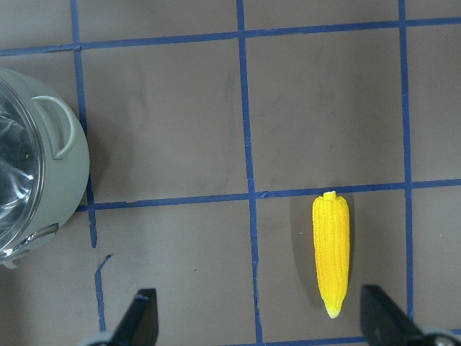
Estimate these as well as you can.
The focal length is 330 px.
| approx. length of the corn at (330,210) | 18.7 centimetres. |
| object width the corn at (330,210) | 4.7 centimetres. |
